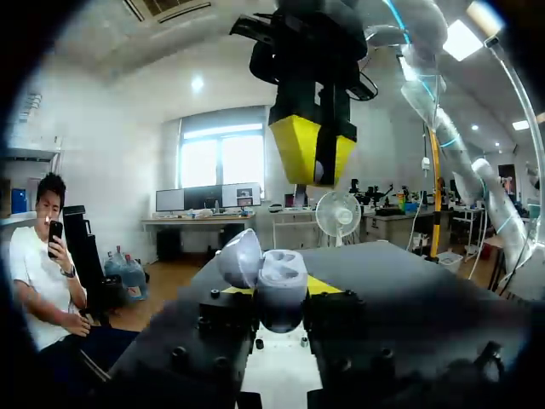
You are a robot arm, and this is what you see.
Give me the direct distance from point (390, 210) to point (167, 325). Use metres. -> 1.87
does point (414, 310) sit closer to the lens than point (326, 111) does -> no
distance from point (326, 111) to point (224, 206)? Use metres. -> 2.51
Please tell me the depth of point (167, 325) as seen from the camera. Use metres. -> 0.21
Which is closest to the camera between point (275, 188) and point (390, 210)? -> point (390, 210)
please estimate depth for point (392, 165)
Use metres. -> 2.61
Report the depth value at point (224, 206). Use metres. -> 2.47
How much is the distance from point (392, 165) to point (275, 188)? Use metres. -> 2.07
